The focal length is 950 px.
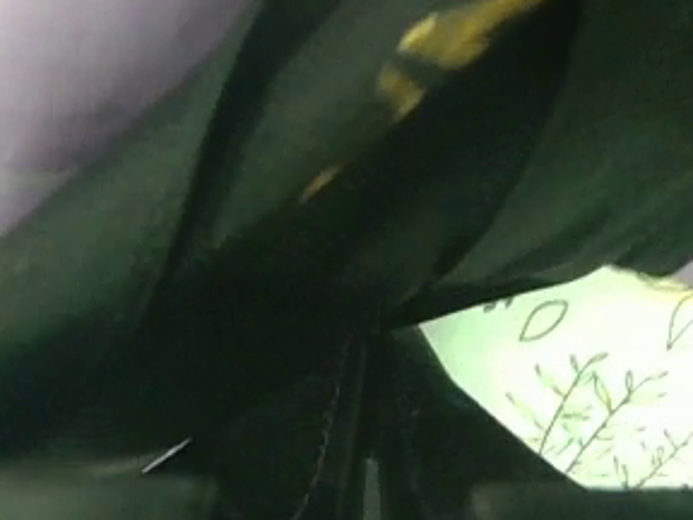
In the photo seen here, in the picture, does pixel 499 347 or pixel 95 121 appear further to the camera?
pixel 499 347

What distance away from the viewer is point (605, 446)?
0.518ft

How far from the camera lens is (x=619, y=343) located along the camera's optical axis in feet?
0.491

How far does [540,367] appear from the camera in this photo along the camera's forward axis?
0.153 metres

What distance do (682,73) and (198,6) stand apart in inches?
1.25

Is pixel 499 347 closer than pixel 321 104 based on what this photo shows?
No

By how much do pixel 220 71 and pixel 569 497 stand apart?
29mm

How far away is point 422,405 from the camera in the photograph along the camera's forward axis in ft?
0.321

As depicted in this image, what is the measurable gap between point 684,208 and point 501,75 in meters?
0.033

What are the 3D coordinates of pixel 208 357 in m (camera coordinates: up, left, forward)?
(-0.007, 0.010, 0.069)

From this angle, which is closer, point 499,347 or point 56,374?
point 56,374

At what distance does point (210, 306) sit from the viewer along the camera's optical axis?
0.062 meters

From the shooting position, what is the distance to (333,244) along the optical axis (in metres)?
0.064

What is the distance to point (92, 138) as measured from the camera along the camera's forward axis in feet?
0.170

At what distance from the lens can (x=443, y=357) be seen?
15.3cm

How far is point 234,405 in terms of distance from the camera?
0.265ft

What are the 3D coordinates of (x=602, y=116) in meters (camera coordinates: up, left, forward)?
(0.010, -0.017, 0.063)

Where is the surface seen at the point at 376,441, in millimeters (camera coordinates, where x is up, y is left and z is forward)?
(-17, -3, 91)
